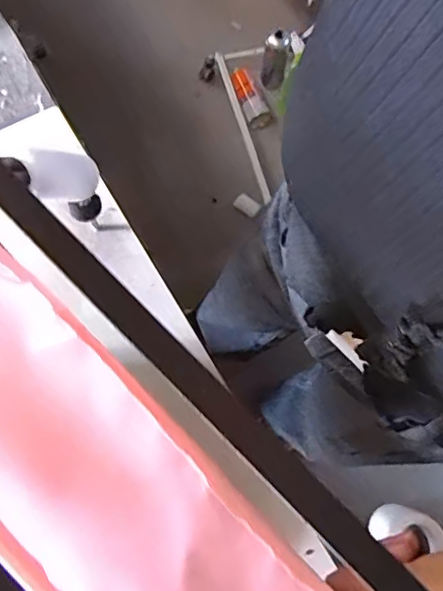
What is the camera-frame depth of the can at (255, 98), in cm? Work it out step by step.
Edge pixels: (236, 68), (264, 127)
True size across the view ≈ 18.3 cm
Apparent size = √((264 − 236)² + (127 − 68)²) = 65 px
Focal length ≈ 540 px
Depth = focal length × true size ÷ apparent size = 540 × 18.3 ÷ 65 = 152.0 cm
